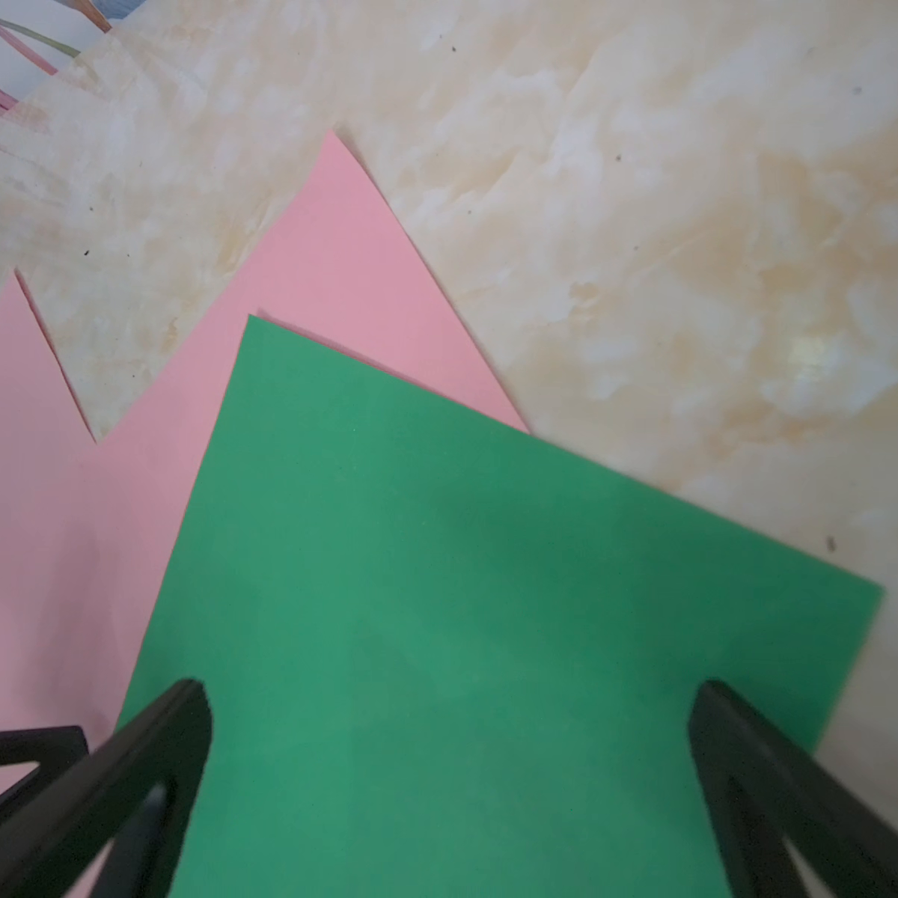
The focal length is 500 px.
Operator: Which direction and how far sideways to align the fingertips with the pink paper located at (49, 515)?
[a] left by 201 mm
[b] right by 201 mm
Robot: [a] left by 201 mm
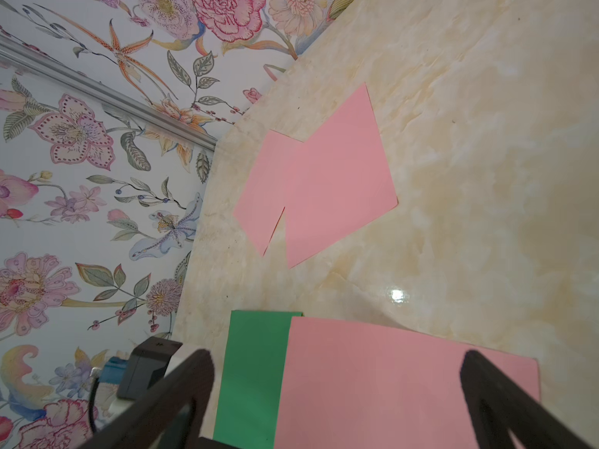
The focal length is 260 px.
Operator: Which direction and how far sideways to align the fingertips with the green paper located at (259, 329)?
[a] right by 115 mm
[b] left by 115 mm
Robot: [b] left by 115 mm
